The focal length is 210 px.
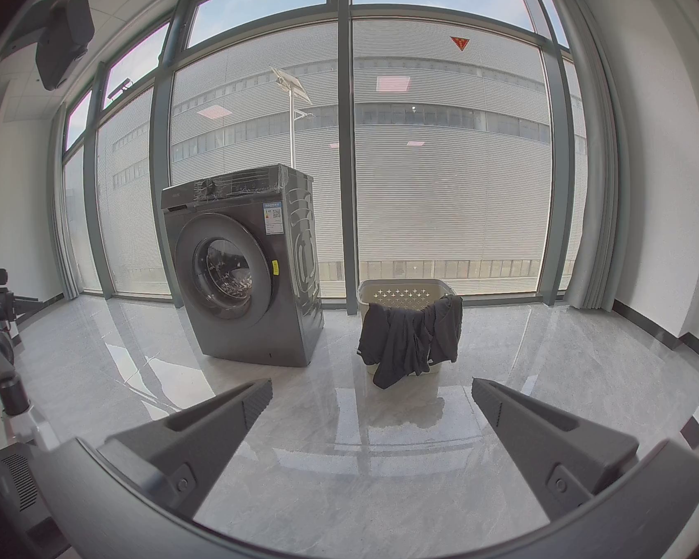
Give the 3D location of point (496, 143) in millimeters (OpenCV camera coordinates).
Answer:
(914, -860, 1021)

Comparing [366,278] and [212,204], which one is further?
[366,278]

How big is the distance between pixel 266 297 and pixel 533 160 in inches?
69.77

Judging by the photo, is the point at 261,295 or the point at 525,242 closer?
the point at 261,295

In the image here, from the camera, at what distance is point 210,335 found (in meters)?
0.906

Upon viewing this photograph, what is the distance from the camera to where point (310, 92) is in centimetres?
103.0

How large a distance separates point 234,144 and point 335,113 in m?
0.699

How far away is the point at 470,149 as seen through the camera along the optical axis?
3.480 ft

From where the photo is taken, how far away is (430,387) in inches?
29.97

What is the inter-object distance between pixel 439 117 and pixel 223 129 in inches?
55.41

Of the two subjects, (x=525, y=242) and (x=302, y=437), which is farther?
(x=525, y=242)

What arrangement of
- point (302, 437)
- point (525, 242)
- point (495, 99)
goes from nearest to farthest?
point (302, 437), point (495, 99), point (525, 242)

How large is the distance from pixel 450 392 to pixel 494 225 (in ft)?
3.592

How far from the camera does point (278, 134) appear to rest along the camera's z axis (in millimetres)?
1144

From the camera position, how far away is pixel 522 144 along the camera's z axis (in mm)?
989

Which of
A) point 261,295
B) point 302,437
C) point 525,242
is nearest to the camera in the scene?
point 302,437

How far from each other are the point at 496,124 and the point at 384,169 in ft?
2.651

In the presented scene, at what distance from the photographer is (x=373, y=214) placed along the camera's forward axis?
127.1 cm

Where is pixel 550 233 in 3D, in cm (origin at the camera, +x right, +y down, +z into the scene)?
(143.7, -32.7, 114.4)

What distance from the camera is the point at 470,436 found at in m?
0.528

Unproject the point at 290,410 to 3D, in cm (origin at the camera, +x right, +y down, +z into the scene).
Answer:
(-22.0, 47.8, 70.9)

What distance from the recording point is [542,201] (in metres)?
1.099

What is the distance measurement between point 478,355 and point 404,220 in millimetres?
867
